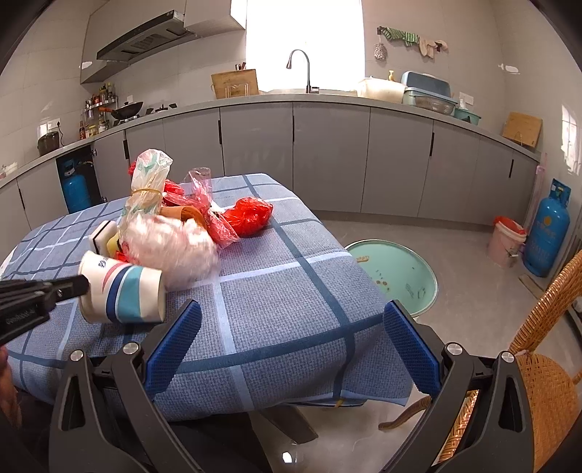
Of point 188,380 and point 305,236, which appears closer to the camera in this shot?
point 188,380

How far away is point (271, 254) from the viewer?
28.8 cm

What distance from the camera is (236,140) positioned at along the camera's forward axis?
119.3 cm

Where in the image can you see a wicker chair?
[546, 364]

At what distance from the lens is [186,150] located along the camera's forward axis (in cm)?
124.2

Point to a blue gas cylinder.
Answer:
(547, 233)

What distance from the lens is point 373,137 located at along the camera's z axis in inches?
43.51

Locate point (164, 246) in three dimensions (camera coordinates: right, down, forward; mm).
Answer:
(-124, 7, 196)

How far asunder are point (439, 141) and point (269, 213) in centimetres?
128.6

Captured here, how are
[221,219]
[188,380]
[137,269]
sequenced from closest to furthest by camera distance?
[188,380], [137,269], [221,219]

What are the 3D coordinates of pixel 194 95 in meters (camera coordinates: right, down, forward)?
(-0.835, -1.231, 1.508)

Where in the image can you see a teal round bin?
(397, 273)

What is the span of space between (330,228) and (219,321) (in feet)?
3.889

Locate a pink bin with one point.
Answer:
[507,240]

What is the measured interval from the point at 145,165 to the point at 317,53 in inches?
67.76

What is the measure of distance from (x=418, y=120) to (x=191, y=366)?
141.0 cm

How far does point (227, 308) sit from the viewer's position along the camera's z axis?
0.209 metres

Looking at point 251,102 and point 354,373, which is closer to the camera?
point 354,373

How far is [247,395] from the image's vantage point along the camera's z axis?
15.5 centimetres

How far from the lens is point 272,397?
0.546 ft

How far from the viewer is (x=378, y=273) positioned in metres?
0.535
